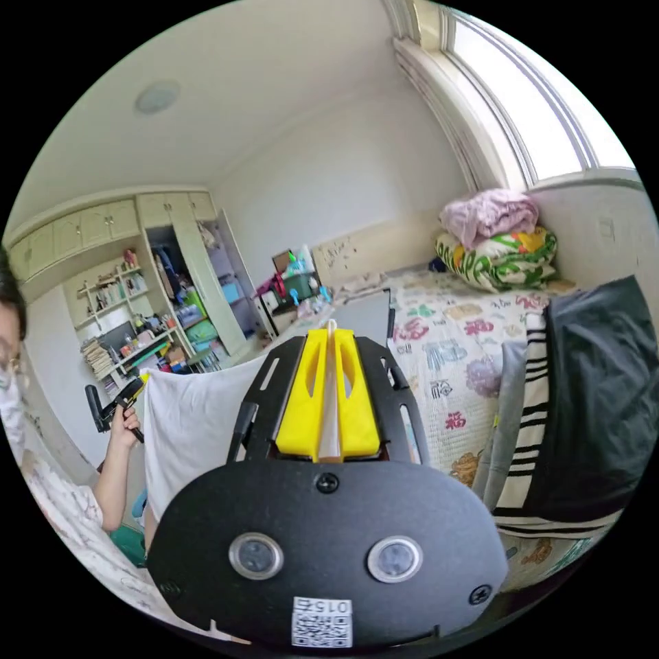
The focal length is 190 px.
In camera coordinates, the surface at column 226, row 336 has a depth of 3.1 m.
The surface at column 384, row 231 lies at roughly 2.2 m from the camera.
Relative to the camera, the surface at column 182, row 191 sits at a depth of 2.3 m.
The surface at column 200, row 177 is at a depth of 2.4 m.
